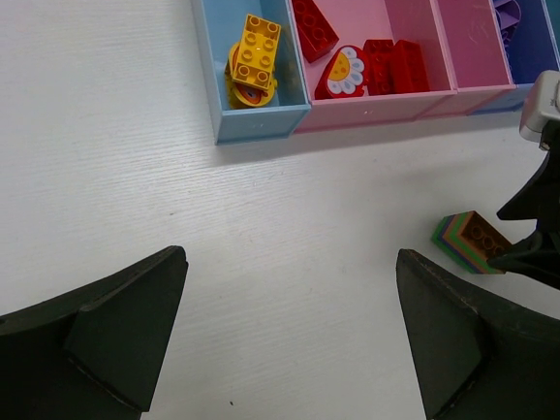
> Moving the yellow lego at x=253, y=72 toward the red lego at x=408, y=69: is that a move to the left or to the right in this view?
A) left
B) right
B
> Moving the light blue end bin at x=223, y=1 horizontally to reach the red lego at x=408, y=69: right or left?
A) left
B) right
B
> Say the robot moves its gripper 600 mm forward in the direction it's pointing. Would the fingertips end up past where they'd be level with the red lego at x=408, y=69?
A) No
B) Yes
B
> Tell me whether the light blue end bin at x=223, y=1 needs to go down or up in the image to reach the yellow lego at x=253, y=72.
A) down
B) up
A
